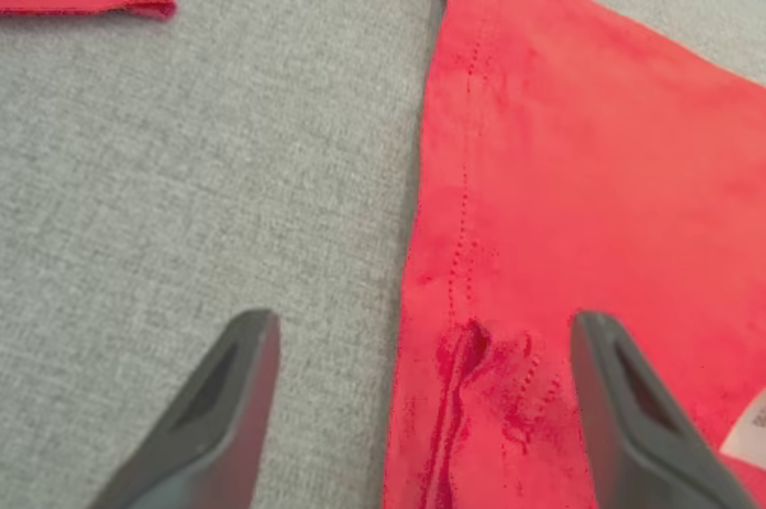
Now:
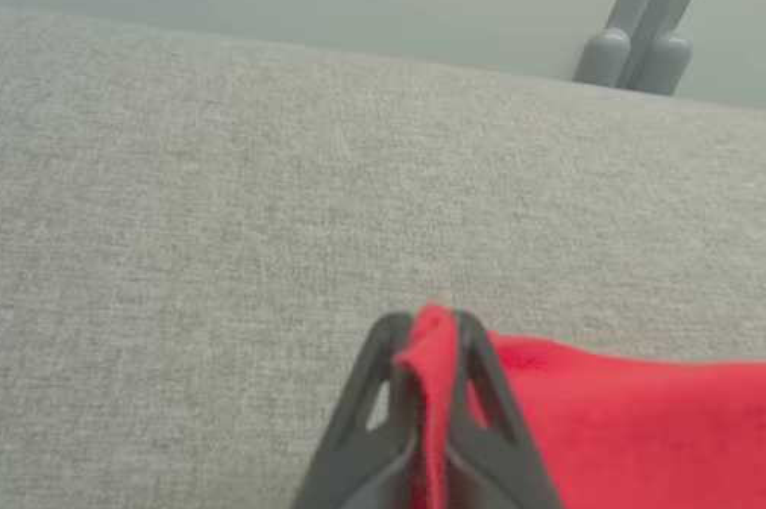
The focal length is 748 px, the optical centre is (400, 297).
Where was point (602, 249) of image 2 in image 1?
[666, 9]
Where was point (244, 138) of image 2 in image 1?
out of view
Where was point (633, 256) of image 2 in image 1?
[685, 20]
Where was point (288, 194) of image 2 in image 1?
out of view
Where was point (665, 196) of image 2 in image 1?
[717, 7]
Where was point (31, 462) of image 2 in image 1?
out of view
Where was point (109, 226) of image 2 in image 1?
out of view
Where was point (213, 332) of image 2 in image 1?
out of view
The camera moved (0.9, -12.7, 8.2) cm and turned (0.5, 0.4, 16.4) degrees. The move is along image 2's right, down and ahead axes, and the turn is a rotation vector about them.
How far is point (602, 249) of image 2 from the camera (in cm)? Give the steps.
Same point in image 1: (666, 9)
Lens distortion: small
Without the rotation = (666, 9) rotated by (-0.5, -0.4, -16.4) degrees = (569, -45)
Parallax in y = -45 - 249 = -294 px
Pixels from centre = -45 - 297 = -342 px
Depth = (focal length * move down - pixels from centre * move ahead) / parallax = (748 * (-12.7) - (-342) * 8.2) / (-294) = (-9499.6 - (-2804.4)) / (-294) = -6695.2 / (-294) = 22.8 cm
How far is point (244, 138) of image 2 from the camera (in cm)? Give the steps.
Same point in image 1: out of view, so can't triangulate
Depth by eye: about 23.1 cm
